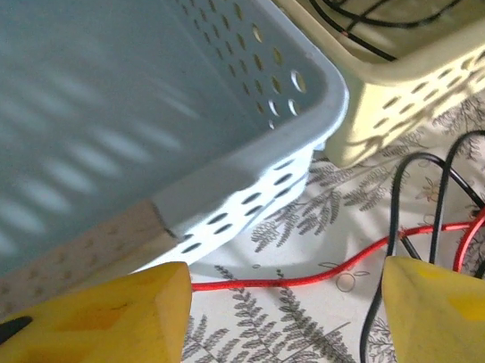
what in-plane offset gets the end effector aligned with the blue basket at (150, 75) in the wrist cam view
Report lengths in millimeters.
left by 82 and up by 20
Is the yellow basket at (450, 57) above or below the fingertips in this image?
above
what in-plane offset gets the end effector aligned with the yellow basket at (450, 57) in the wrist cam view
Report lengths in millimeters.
right by 52 and up by 50
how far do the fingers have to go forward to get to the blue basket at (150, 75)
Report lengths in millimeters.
143
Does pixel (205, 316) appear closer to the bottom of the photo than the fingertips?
yes
